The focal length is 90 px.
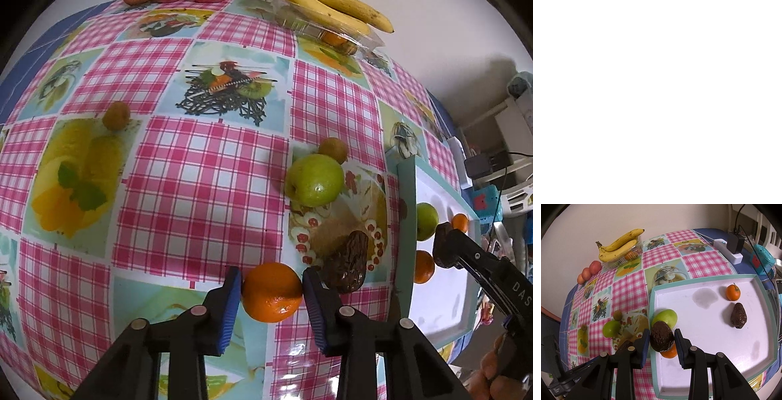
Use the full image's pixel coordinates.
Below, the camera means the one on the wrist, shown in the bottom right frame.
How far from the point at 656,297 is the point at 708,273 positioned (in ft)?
0.47

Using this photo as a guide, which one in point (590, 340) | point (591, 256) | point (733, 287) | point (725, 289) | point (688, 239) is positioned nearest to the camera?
point (733, 287)

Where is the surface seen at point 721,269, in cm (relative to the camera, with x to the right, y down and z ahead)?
(16.0, -10.2, 19.1)

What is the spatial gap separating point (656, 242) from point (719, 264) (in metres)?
0.27

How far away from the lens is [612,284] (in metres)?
0.28

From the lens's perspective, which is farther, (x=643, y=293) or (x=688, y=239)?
(x=688, y=239)

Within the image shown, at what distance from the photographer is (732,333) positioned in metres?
0.14

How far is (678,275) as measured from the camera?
0.22 m

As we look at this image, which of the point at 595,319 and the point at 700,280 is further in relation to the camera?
the point at 595,319

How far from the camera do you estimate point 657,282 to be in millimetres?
229

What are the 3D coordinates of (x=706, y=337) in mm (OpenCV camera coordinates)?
(85, 55, 151)

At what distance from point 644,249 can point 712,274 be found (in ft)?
0.95

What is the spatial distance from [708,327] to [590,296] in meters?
0.43

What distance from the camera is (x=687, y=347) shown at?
0.08 m

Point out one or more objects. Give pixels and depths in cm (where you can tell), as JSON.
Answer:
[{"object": "green apple", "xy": [667, 318], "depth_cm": 15.2}, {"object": "orange", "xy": [670, 353], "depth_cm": 13.4}, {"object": "dark avocado", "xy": [662, 337], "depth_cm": 11.1}, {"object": "whole tray", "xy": [762, 289]}]

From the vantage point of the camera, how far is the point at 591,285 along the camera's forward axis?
346 millimetres

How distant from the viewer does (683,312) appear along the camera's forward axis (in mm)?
183

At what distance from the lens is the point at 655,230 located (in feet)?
1.05
